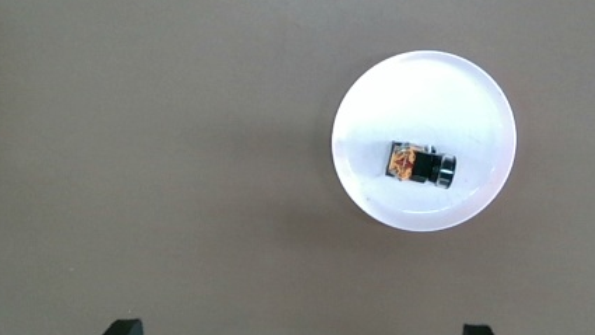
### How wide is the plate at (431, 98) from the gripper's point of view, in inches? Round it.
7

